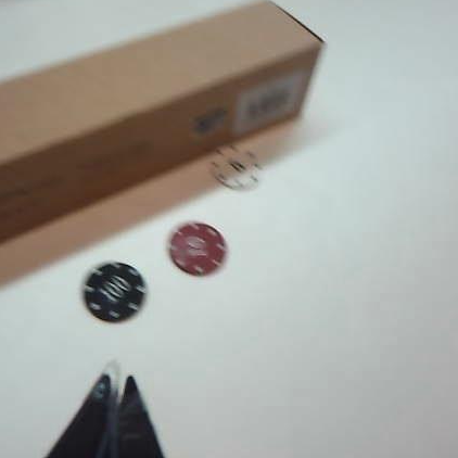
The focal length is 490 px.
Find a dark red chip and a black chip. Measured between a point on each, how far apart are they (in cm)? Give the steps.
Dark red chip: at (195, 245), depth ≈ 32.0 cm
Black chip: at (114, 289), depth ≈ 29.8 cm
Gap across the image ≈ 5.6 cm
Depth gap = 32.0 − 29.8 = 2.2 cm
Total distance = √(gap across the image² + depth gap²) = √(5.6² + 2.2²) = 6.0 cm
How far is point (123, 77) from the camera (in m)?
0.313
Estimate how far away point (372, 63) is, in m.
0.446
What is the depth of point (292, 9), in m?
0.489
